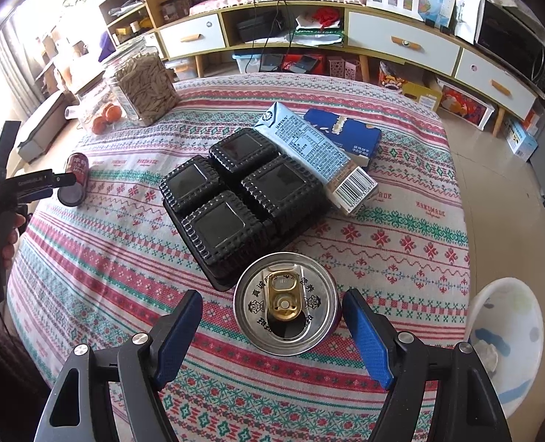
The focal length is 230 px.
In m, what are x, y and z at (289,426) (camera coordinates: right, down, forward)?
(0.013, 0.152, 0.117)

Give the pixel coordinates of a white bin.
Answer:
(504, 339)

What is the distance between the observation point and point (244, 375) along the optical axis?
0.14m

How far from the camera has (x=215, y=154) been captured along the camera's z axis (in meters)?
0.18

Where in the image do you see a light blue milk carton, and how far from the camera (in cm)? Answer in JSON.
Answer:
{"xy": [320, 158], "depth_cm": 16.7}

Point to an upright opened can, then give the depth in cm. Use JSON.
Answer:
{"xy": [286, 306], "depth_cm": 9.4}

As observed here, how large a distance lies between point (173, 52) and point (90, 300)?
4.123ft

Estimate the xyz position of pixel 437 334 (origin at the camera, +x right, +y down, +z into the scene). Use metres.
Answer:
(0.143, 0.096, 0.140)

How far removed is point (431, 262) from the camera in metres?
0.17

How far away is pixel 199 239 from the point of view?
0.474 feet

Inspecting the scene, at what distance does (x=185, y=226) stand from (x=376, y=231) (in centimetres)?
15.8

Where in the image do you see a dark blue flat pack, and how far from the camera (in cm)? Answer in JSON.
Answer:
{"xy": [342, 131], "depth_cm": 22.3}

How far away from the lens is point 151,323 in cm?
16.9

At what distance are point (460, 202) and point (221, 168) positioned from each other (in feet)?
0.86

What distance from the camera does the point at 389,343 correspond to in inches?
2.61

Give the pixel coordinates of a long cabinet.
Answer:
[401,44]

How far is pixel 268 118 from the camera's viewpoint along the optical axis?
7.38 inches

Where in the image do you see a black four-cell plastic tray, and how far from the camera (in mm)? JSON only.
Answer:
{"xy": [238, 195], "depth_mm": 167}

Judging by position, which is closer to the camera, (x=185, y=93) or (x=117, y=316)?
(x=117, y=316)

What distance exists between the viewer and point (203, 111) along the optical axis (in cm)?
30.9

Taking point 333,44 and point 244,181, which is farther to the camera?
point 333,44

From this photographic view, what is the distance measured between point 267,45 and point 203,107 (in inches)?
29.80

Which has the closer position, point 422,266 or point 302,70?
point 422,266
